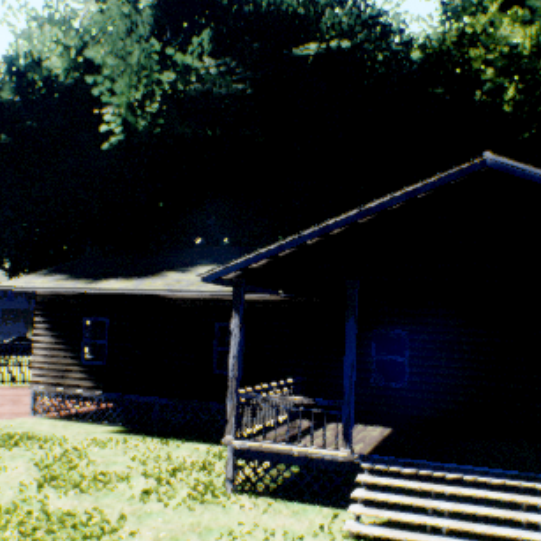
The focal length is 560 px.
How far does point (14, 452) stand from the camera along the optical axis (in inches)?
577

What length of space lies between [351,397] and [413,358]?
16.6ft

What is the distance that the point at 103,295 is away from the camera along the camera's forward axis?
63.7 feet

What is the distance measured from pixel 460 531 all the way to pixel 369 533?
75.1 inches

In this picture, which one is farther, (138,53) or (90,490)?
(138,53)

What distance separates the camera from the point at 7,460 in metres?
13.7

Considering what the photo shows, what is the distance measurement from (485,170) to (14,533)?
1030 centimetres

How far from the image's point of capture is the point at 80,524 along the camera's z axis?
9528 mm

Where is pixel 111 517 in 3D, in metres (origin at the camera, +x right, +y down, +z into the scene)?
(-2.80, 4.43, 9.96)

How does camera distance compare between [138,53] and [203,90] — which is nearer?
[138,53]

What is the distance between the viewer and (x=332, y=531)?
950 cm

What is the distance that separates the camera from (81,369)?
763 inches

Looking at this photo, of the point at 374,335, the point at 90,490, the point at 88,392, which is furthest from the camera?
the point at 88,392

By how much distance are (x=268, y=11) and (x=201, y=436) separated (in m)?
17.9

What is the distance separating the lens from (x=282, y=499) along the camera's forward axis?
1127 cm

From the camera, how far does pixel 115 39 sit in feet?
63.1

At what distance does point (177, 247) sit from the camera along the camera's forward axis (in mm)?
24340

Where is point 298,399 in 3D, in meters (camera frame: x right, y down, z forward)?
(0.60, 2.67, 11.38)

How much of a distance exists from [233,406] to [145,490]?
2.45 metres

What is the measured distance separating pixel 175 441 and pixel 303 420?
4.12m

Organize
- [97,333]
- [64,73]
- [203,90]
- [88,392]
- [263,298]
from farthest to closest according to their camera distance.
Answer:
[64,73]
[97,333]
[203,90]
[88,392]
[263,298]

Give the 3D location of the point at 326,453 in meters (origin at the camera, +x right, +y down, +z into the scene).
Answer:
(1.13, 3.64, 10.88)

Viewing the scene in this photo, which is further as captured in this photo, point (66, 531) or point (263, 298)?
point (263, 298)
